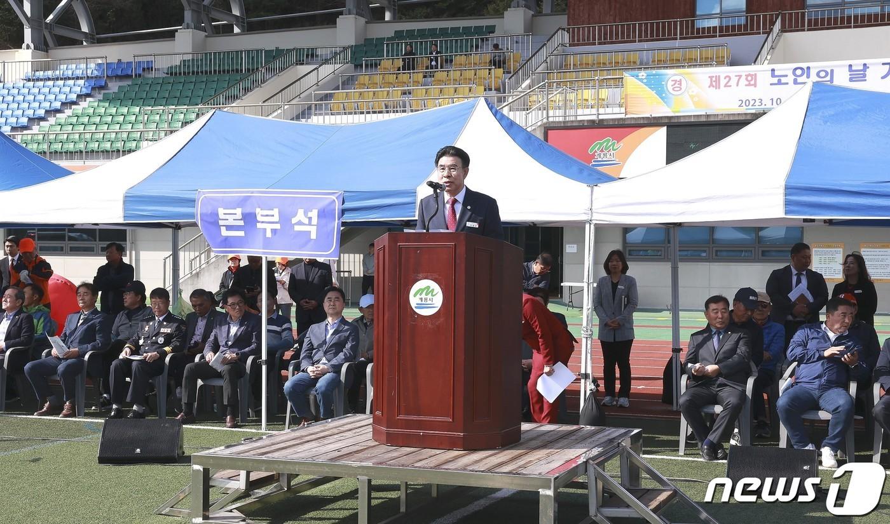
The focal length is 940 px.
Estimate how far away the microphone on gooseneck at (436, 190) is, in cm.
475.4
